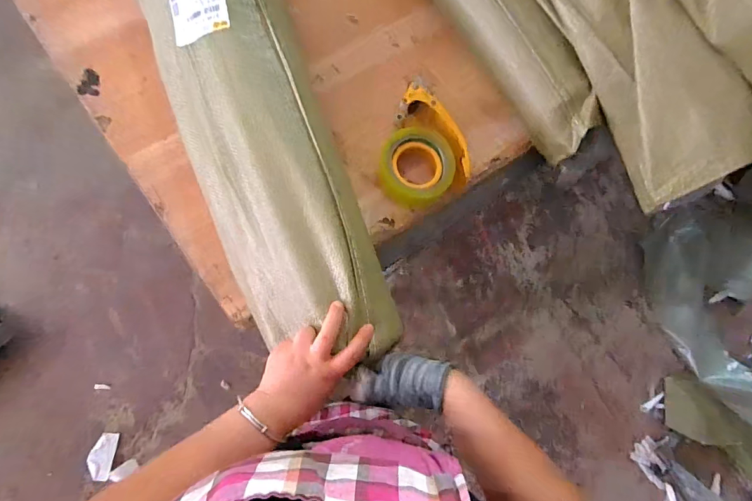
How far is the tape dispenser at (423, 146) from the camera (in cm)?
53.5
